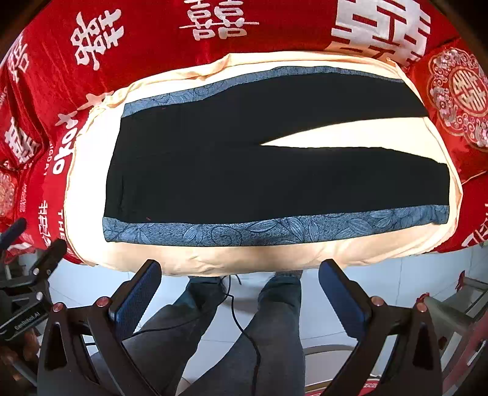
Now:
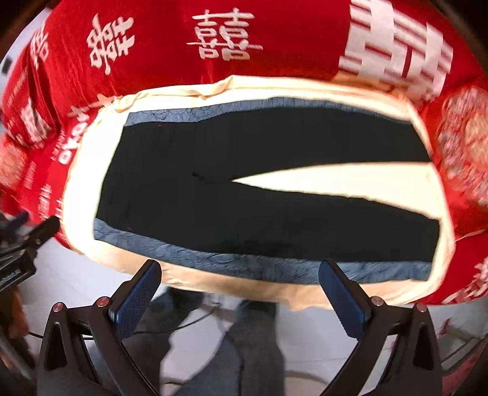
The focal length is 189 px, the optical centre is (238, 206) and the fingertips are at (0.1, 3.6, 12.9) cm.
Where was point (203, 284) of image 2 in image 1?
[241, 263]
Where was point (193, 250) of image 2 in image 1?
[229, 224]
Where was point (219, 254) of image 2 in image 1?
[258, 222]
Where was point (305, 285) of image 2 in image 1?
[347, 239]
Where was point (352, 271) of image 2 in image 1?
[386, 218]
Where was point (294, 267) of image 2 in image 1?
[335, 222]
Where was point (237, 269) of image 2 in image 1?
[279, 234]
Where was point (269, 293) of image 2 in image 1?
[310, 257]
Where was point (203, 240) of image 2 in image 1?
[232, 214]
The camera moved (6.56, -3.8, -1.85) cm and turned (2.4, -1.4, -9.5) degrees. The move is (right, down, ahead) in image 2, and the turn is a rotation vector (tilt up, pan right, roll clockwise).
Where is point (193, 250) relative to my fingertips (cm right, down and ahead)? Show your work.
Same point in image 1: (229, 224)
Lens distortion: small
Without the rotation = (229, 224) rotated by (-2.4, 1.4, 9.5) degrees = (230, 231)
Parallax in x = 230 - 193 = 37 px
Pixels from centre = 230 - 238 = -8 px
Depth = (focal length * move right - pixels from centre * move ahead) / parallax = (189 * 6.56 - (-8) * (-1.85)) / 37 = (1239.84 - 14.8) / 37 = 1225.04 / 37 = 33.1 cm
Right of the camera: about -8.2 cm
Down from the camera: about 8.0 cm
From the fingertips = (right, down, depth) - fingertips = (-8.2, 8.0, 33.1) - (0.1, 3.6, 12.9) = (-8.3, 4.4, 20.2) cm
Between the fingers? no
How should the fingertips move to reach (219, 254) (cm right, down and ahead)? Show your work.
Same point in image 1: (258, 222)
Lens distortion: small
Without the rotation = (258, 222) rotated by (-2.4, 1.4, 9.5) degrees = (259, 234)
Parallax in x = 259 - 219 = 40 px
Pixels from centre = 259 - 238 = 21 px
Depth = (focal length * move right - pixels from centre * move ahead) / parallax = (189 * 6.56 - 21 * (-1.85)) / 40 = (1239.84 - (-38.85)) / 40 = 1278.69 / 40 = 32.0 cm
Right of the camera: about -3.3 cm
Down from the camera: about 8.3 cm
From the fingertips = (right, down, depth) - fingertips = (-3.3, 8.3, 32.0) - (0.1, 3.6, 12.9) = (-3.4, 4.7, 19.1) cm
Between the fingers? no
